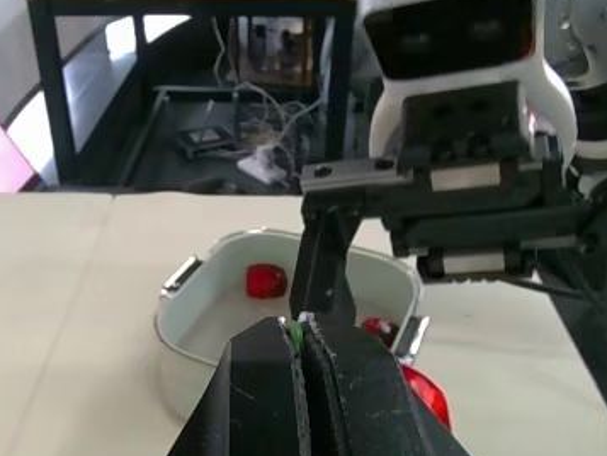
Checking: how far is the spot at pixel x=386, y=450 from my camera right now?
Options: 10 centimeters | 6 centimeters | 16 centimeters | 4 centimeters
6 centimeters
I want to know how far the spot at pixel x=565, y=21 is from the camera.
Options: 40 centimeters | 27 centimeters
27 centimeters
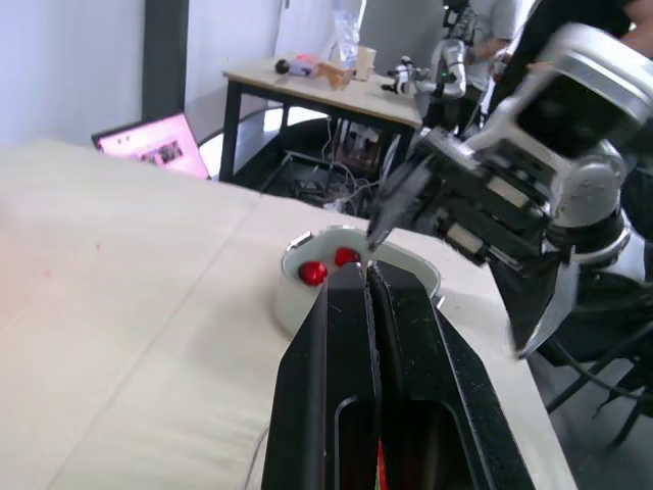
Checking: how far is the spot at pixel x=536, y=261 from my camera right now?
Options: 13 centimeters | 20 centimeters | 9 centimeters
20 centimeters
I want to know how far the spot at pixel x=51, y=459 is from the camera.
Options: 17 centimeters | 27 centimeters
27 centimeters
